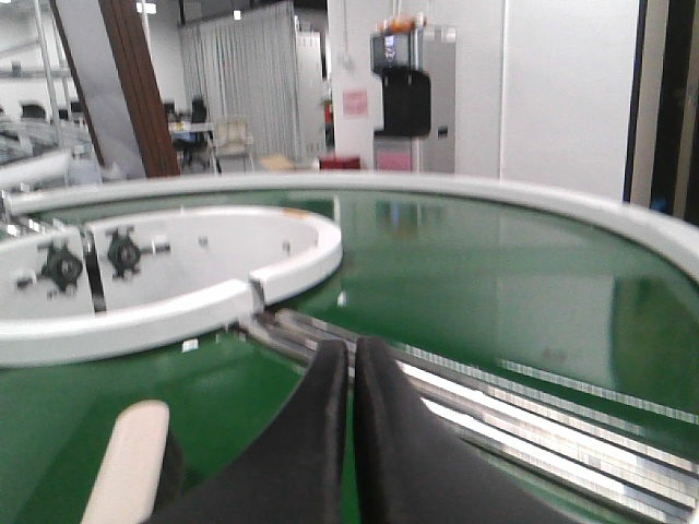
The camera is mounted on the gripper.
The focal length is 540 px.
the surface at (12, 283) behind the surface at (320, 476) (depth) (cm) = 84.5
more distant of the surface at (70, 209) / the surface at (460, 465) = surface at (70, 209)
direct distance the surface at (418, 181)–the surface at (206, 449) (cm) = 113.8
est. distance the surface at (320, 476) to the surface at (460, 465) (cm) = 1.9
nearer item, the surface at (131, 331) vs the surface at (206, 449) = surface at (206, 449)
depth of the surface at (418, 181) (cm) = 147.0
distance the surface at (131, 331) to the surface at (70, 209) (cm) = 104.7
